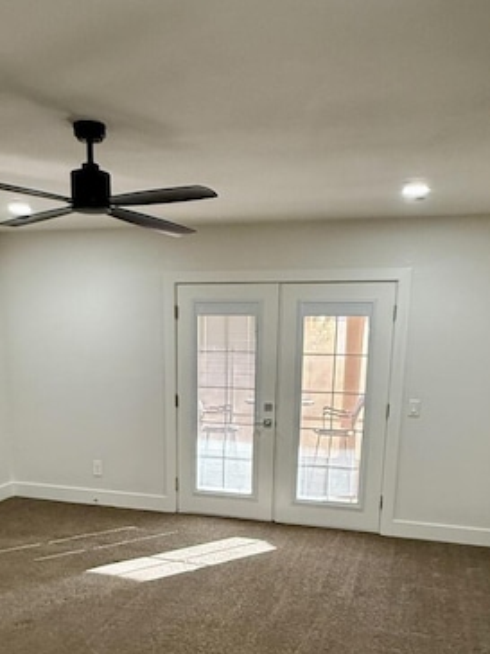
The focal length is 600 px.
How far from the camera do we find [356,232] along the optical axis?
15.7 ft

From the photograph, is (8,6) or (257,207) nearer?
(8,6)

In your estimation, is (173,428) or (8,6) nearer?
(8,6)

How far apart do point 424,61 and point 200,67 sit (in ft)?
2.41

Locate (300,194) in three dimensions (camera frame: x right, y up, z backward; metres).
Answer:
(0.34, 0.74, -4.07)

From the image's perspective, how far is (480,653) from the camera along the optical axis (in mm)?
2672

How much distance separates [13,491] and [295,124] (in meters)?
4.22

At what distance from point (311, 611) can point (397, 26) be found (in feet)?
8.72

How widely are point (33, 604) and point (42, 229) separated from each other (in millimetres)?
3178

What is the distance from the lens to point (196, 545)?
4.19 m

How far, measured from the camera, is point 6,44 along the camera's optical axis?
2.10 m

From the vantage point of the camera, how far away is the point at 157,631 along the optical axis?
2806 mm

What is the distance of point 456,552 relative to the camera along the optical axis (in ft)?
13.6

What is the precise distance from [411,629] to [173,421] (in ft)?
8.90

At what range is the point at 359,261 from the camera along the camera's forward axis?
4742mm

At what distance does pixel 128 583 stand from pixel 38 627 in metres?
0.73

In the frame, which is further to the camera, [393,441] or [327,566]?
[393,441]

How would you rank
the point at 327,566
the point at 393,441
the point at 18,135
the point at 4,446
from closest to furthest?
1. the point at 18,135
2. the point at 327,566
3. the point at 393,441
4. the point at 4,446

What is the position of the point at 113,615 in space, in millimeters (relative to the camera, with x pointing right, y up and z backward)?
(-730, -1597, -2989)

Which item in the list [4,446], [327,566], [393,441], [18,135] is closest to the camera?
[18,135]

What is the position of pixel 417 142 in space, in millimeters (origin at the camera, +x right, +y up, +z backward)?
(775, 764, -3037)

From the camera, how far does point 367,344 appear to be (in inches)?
184

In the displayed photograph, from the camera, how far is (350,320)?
472 cm
